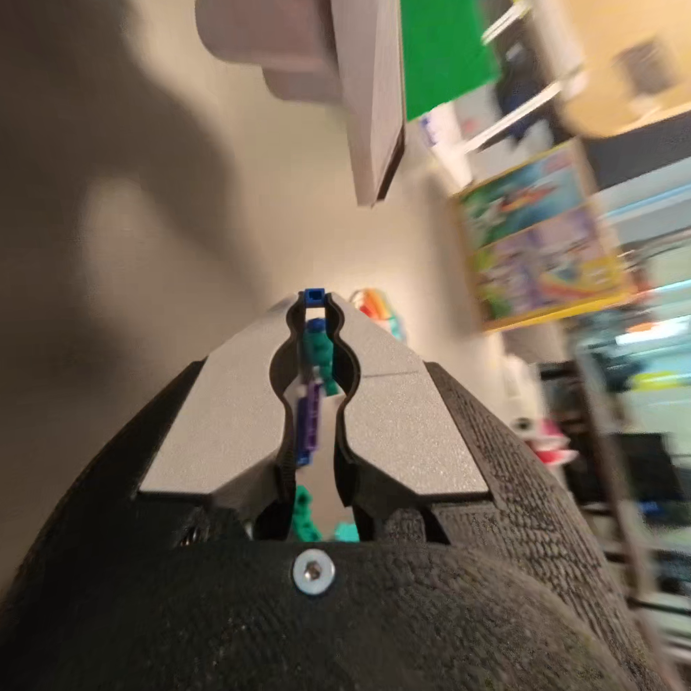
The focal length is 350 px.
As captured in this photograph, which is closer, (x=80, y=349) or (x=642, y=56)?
(x=80, y=349)

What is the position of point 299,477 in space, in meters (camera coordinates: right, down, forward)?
(-0.022, 0.060, 0.164)

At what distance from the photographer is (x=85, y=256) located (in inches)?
4.27

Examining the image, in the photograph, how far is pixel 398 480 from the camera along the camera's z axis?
6.9cm

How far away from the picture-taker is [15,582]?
0.267 ft

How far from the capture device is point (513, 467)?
2.87 inches

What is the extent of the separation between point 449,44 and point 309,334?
11.40 inches

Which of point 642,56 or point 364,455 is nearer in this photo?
point 364,455

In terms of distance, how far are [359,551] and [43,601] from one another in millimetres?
46

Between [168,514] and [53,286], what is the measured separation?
0.278 ft

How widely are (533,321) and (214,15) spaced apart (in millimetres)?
441

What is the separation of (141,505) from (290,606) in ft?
0.106

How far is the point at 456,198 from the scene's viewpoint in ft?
1.584

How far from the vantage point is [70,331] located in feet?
0.333

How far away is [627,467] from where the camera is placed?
8.765 ft

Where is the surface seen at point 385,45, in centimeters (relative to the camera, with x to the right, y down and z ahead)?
(1.0, -7.9, 8.9)

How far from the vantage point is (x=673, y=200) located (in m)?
4.228

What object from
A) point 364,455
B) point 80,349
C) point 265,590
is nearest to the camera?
point 265,590

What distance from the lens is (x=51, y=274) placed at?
0.328ft

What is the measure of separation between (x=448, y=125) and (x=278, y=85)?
20.84 inches

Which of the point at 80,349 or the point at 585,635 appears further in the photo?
the point at 80,349

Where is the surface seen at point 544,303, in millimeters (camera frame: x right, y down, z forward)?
(220, -48, 413)

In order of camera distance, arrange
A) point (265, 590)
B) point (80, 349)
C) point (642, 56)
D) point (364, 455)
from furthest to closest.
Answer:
point (642, 56) → point (80, 349) → point (364, 455) → point (265, 590)
